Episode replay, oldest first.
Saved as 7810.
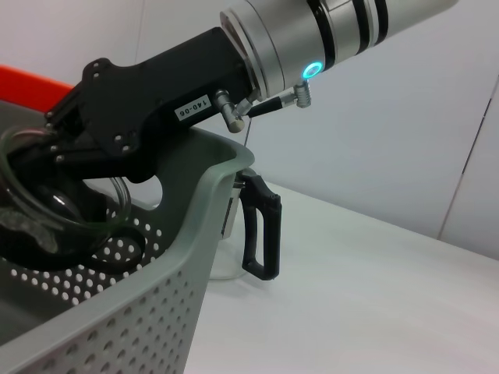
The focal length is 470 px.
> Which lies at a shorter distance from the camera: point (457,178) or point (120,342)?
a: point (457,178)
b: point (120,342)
b
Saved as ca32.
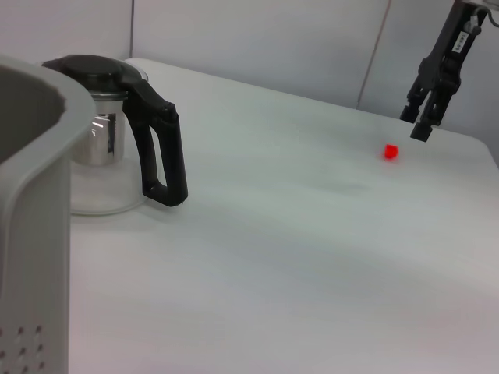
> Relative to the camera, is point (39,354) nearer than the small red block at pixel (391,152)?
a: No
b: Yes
b
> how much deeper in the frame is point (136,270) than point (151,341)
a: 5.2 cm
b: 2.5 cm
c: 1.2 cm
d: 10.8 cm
a
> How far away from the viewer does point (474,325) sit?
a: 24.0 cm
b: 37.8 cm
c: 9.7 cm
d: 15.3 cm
b
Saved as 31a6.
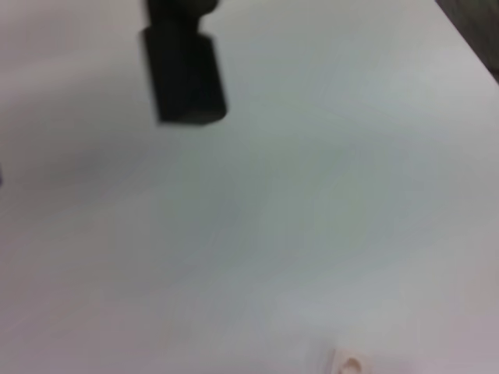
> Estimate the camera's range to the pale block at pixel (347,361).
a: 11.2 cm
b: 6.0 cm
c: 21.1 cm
c
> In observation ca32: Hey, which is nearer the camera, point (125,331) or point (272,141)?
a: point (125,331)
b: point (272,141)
a
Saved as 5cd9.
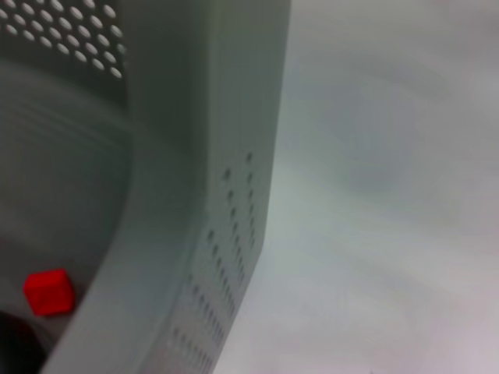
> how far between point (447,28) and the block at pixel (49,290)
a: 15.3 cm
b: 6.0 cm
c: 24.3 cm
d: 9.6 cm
c
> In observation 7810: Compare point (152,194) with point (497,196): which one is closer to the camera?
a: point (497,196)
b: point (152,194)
b
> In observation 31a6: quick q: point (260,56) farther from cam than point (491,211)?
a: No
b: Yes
b
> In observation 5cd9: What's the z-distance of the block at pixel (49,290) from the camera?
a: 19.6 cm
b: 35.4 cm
a
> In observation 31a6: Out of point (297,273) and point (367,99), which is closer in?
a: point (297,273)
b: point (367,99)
a
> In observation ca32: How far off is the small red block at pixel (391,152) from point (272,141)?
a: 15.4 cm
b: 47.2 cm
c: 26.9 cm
a
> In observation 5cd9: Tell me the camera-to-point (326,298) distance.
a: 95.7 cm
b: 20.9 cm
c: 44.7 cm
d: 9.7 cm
b
